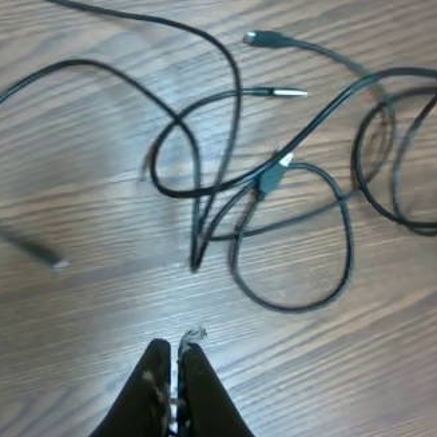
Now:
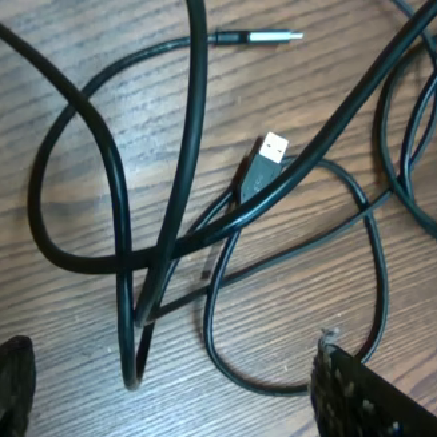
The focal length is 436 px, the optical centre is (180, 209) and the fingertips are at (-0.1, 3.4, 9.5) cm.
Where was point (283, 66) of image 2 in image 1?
[295, 109]
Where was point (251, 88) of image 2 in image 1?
[274, 121]
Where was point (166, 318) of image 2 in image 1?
[212, 249]
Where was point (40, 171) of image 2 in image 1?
[154, 157]
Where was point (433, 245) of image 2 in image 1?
[389, 230]
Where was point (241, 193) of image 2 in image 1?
[261, 184]
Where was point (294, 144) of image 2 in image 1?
[297, 157]
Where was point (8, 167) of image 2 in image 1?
[135, 155]
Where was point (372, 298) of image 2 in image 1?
[343, 259]
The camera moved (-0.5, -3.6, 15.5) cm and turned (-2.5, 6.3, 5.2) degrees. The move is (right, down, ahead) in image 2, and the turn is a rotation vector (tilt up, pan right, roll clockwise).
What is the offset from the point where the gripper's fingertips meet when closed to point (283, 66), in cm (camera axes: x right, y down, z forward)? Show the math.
In image 1: (295, 109)
Lens distortion: small
Corrected for the turn = (295, 109) rotated by (2.5, -6.3, -5.2) degrees = (236, 83)
Shift in x = 236 - 283 = -47 px
Pixels from centre = 236 - 180 = 56 px
Depth = (focal length * move right - pixels from centre * move ahead) / shift = (436 * (-0.5) - 56 * 15.5) / (-47) = (-218 - 868) / (-47) = -1086 / (-47) = 23.1 cm
Right of the camera = (x - centre x) * depth / focal length = (283 - 180) * 23.1 / 436 = 5.5 cm
Down from the camera = (y - centre y) * depth / focal length = (66 - 209) * 23.1 / 436 = -7.6 cm
From the fingertips = (right, down, depth) - fingertips = (5.5, -7.6, 23.1) - (-0.1, 3.4, 9.5) = (5.6, -11.0, 13.6) cm
Between the fingers? no
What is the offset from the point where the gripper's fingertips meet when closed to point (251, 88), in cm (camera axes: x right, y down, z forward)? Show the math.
In image 1: (274, 121)
Lens distortion: small
Corrected for the turn = (274, 121) rotated by (2.5, -6.3, -5.2) degrees = (216, 97)
Shift in x = 216 - 251 = -35 px
Pixels from centre = 216 - 180 = 36 px
Depth = (focal length * move right - pixels from centre * move ahead) / shift = (436 * (-0.5) - 36 * 15.5) / (-35) = (-218 - 558) / (-35) = -776 / (-35) = 22.2 cm
Right of the camera = (x - centre x) * depth / focal length = (251 - 180) * 22.2 / 436 = 3.6 cm
Down from the camera = (y - centre y) * depth / focal length = (88 - 209) * 22.2 / 436 = -6.2 cm
From the fingertips = (right, down, depth) - fingertips = (3.6, -6.2, 22.2) - (-0.1, 3.4, 9.5) = (3.7, -9.6, 12.7) cm
Between the fingers? no
